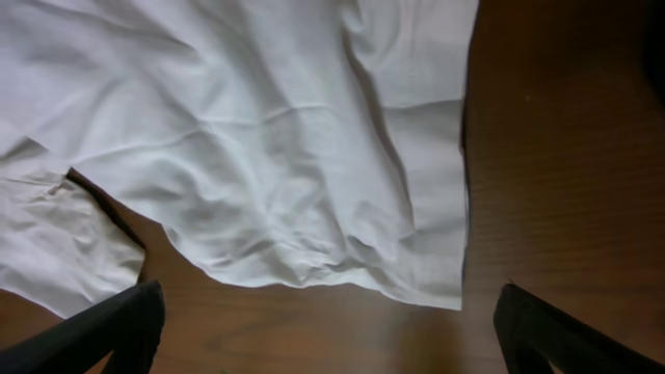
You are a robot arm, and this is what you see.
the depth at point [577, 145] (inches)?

5.4 inches

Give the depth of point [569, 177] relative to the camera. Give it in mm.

146 millimetres

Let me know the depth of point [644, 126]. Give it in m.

0.129 metres

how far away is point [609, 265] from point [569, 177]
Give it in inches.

2.3 inches

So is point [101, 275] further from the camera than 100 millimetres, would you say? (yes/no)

yes

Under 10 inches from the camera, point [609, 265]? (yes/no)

yes

